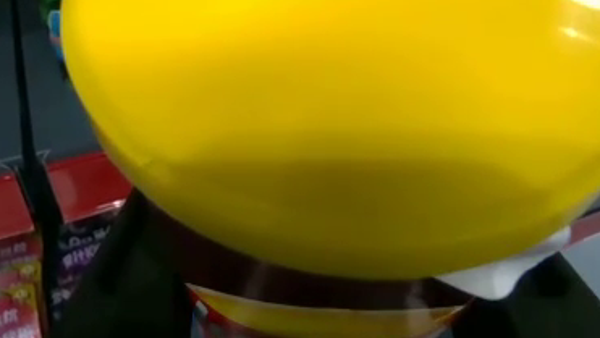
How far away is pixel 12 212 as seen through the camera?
1.056 feet

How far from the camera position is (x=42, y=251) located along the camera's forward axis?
71.5 centimetres

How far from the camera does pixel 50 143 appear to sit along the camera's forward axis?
33.2 cm

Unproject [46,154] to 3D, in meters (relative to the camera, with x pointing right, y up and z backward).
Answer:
(-0.159, 0.009, -0.324)

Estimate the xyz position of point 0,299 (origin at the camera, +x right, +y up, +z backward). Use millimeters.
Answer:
(-373, -164, -642)

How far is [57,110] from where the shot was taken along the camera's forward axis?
0.35m

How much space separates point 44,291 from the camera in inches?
26.76

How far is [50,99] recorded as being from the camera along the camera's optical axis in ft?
1.17

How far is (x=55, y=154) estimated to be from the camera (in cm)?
32.4

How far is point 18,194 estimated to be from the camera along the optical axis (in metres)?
0.32

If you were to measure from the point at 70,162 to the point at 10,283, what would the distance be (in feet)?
1.43

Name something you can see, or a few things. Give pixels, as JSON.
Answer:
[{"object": "spare can", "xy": [354, 49]}]
